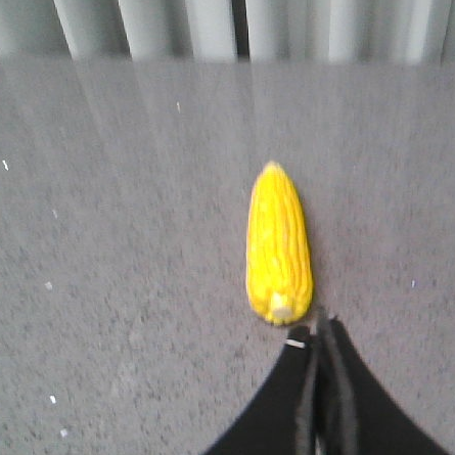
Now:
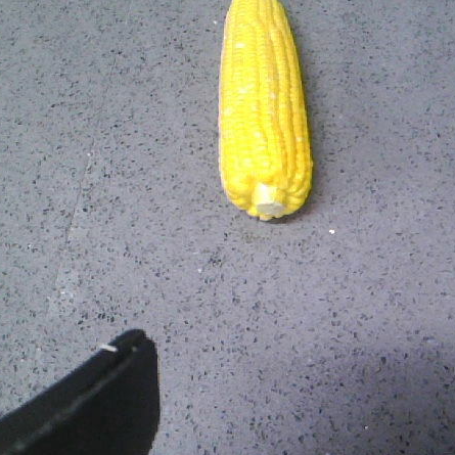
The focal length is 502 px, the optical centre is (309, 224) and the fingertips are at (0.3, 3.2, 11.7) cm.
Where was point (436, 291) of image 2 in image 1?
[407, 377]
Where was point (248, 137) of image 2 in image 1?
[268, 264]
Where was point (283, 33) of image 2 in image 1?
[293, 199]
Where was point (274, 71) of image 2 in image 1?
[286, 222]
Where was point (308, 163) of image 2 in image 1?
[309, 281]
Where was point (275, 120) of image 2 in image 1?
[287, 253]
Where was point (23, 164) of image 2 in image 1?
[98, 287]
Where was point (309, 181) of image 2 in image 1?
[310, 295]
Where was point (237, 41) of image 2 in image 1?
[261, 203]
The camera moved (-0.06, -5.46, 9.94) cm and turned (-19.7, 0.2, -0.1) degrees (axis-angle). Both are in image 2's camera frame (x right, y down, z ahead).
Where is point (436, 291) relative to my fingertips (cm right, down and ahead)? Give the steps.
Same point in image 1: (407, 377)
Lens distortion: small
Without the rotation = (407, 377) rotated by (19.7, -0.2, 0.1) degrees = (401, 200)
Shift in y = 200 − 291 = -91 px
Pixels from centre = 200 − 224 = -24 px
Depth = (focal length × move down − pixels from centre × move ahead) ÷ shift = (502 × (-5.46) − (-24) × 9.94) ÷ (-91) = (-2740.92 − (-238.56)) ÷ (-91) = -2502.36 ÷ (-91) = 27.5 cm
Right of the camera = (x − centre x) × depth ÷ focal length = (436 − 309) × 27.5 ÷ 502 = 7.0 cm
Down from the camera = (y − centre y) × depth ÷ focal length = (291 − 224) × 27.5 ÷ 502 = 3.7 cm
From the fingertips = (right, down, depth) − fingertips = (7.0, 3.7, 27.5) − (0.3, 3.2, 11.7) = (6.7, 0.5, 15.8) cm
Between the fingers? no
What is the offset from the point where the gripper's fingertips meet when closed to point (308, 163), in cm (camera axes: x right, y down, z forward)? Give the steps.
Same point in image 1: (309, 281)
Lens distortion: small
Without the rotation = (309, 281) rotated by (19.7, -0.2, 0.1) degrees = (307, 106)
Shift in y = 106 − 163 = -57 px
Pixels from centre = 106 − 224 = -118 px
Depth = (focal length × move down − pixels from centre × move ahead) ÷ shift = (502 × (-5.46) − (-118) × 9.94) ÷ (-57) = (-2740.92 − (-1172.92)) ÷ (-57) = -1568 ÷ (-57) = 27.5 cm
Right of the camera = (x − centre x) × depth ÷ focal length = (308 − 309) × 27.5 ÷ 502 = -0.1 cm
Down from the camera = (y − centre y) × depth ÷ focal length = (163 − 224) × 27.5 ÷ 502 = -3.3 cm
From the fingertips = (right, down, depth) − fingertips = (-0.1, -3.3, 27.5) − (0.3, 3.2, 11.7) = (-0.4, -6.5, 15.8) cm
Between the fingers? no
